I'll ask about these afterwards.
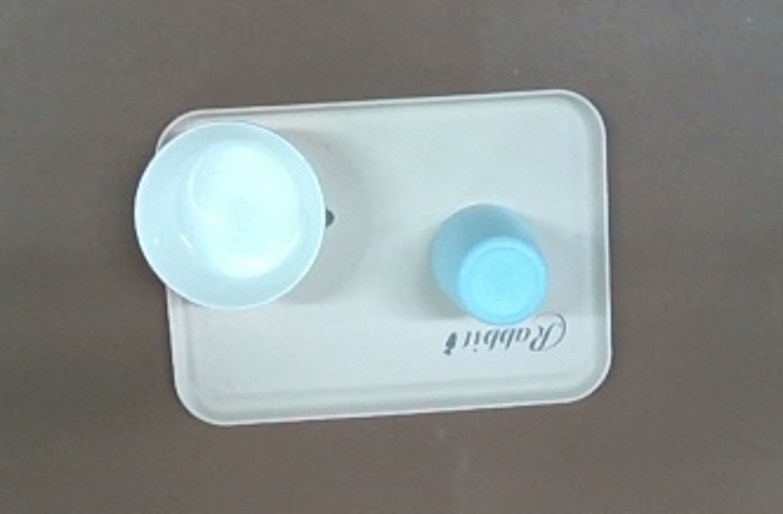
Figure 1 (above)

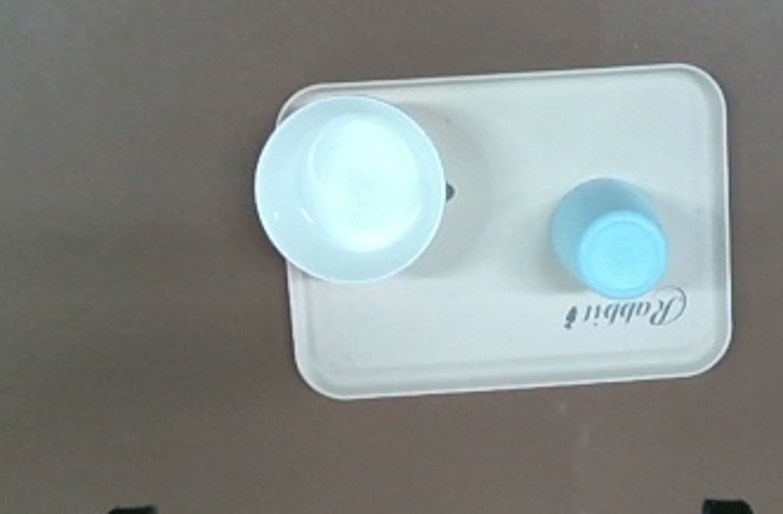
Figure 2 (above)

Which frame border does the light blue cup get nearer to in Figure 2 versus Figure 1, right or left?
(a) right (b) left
a
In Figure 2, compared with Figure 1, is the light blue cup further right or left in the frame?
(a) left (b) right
b
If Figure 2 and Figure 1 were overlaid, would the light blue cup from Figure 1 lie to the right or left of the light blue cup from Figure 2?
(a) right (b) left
b
